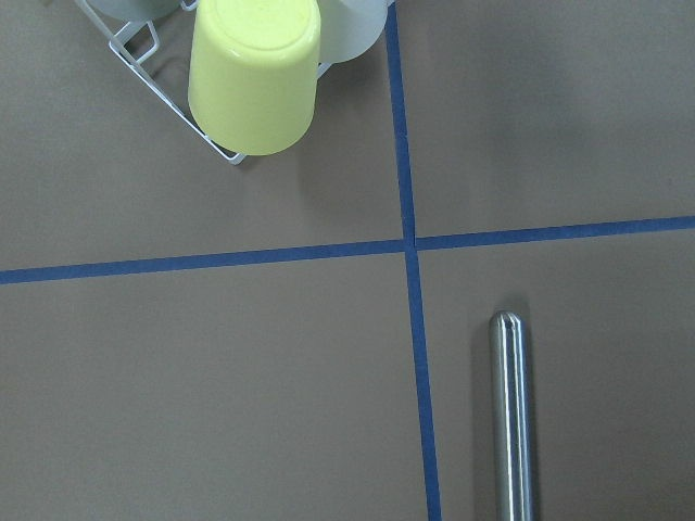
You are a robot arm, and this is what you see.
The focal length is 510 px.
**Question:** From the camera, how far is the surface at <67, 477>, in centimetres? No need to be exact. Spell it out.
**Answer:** Thirty-seven centimetres.

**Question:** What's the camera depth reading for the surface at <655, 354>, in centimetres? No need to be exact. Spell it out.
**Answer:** Thirty-eight centimetres.

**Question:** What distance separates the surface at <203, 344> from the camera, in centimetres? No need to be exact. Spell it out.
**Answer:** Thirty-eight centimetres.

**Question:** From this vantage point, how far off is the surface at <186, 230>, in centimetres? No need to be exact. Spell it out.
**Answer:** Thirty-eight centimetres.

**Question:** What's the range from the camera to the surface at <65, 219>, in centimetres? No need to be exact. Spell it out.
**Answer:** Thirty-eight centimetres.

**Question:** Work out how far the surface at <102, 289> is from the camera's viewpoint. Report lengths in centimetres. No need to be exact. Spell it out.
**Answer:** Thirty-eight centimetres.

